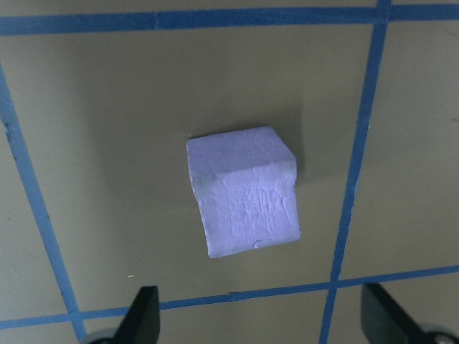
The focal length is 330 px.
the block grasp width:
5.7 centimetres
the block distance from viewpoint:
18.2 centimetres
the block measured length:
8.0 centimetres
